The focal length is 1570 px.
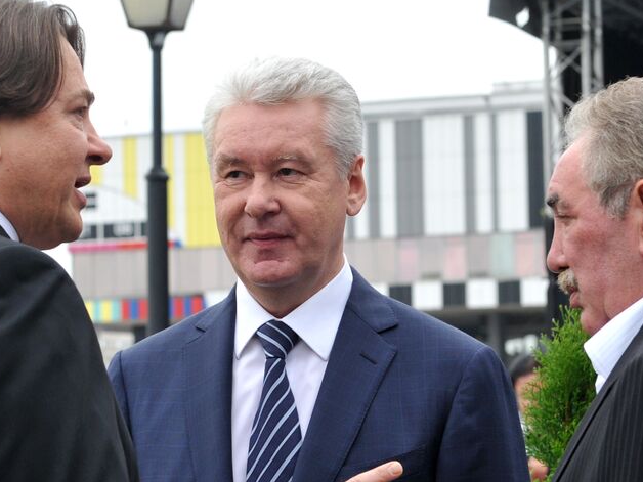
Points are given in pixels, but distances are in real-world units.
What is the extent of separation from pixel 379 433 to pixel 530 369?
3.48 m

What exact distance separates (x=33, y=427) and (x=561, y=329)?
1.60 m

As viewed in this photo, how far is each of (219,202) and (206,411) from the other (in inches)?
14.1

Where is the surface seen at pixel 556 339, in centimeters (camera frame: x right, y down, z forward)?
(46, 19, 309)

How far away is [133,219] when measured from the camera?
62.4 m

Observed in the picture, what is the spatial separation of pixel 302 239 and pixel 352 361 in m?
0.22

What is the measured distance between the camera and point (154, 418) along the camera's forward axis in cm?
272

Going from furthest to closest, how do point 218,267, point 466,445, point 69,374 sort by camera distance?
point 218,267
point 466,445
point 69,374

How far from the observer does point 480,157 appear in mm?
65119

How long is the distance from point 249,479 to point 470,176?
2462 inches

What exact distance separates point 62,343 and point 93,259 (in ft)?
195

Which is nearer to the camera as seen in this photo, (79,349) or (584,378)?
(79,349)

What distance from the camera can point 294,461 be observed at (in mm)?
2568

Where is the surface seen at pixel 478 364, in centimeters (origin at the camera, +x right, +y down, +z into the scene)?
(26, 20, 259)

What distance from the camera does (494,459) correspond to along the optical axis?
98.9 inches

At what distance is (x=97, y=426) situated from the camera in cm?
177

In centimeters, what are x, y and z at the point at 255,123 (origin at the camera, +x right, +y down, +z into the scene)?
(-11, -20, 265)

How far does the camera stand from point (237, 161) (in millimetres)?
2664

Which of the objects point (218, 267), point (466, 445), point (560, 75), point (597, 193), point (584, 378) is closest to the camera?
point (597, 193)

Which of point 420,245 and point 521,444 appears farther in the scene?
point 420,245

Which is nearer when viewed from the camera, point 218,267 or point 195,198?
point 218,267

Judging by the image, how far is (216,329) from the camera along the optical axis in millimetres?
2775

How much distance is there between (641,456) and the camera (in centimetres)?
186
